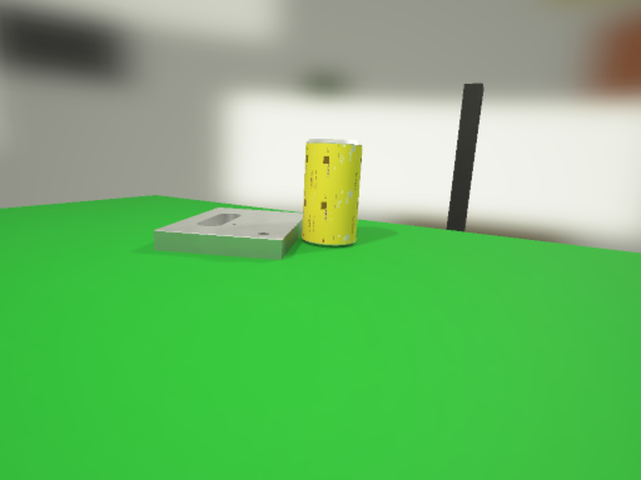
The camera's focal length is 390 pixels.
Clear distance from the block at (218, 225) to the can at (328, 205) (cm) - 0.6 cm
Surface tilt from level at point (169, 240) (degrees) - 90°
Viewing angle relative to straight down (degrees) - 78°
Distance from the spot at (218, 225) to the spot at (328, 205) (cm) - 16.3 cm
